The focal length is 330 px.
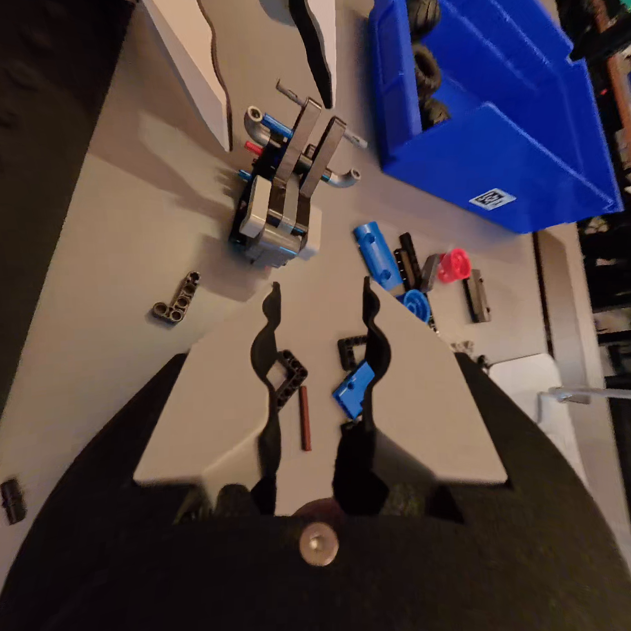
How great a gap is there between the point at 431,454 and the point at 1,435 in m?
0.17

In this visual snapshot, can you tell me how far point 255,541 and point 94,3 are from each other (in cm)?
25.7

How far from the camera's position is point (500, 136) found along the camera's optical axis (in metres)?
0.25

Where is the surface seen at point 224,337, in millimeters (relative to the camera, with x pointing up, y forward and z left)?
(-7, 98, 26)

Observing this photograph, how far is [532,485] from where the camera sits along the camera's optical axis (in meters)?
0.06

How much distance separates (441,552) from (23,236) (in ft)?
0.60

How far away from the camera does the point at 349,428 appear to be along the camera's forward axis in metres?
0.22

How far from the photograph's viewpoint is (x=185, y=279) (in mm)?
182

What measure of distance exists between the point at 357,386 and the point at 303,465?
0.06 m

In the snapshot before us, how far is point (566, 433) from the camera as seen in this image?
1.264 feet

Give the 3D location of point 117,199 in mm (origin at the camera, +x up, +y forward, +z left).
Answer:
(61, 178, 104)

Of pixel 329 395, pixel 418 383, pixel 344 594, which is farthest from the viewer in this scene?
pixel 329 395

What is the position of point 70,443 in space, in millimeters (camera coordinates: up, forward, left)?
(-57, 147, 107)

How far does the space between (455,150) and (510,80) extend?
0.881 ft

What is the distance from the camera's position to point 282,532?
0.05m

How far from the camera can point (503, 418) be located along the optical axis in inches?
2.87

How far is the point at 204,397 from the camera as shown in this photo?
0.08 metres

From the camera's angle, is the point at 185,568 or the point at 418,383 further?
the point at 418,383

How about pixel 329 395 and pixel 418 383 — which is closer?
pixel 418 383

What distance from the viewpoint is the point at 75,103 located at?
0.16 metres

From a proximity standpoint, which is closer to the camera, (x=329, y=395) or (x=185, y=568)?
(x=185, y=568)

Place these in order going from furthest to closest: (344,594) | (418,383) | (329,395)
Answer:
1. (329,395)
2. (418,383)
3. (344,594)

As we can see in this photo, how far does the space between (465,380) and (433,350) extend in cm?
1.3
